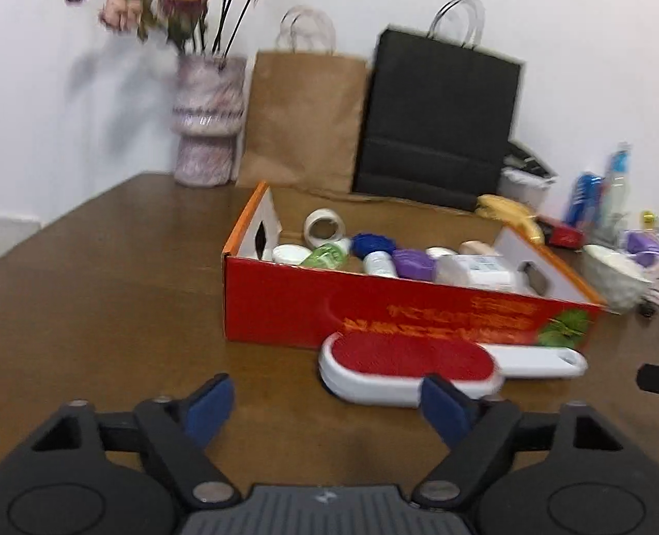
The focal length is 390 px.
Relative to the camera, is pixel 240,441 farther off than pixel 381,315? Nope.
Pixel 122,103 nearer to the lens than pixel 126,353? Nope.
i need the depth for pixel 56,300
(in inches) 11 in.
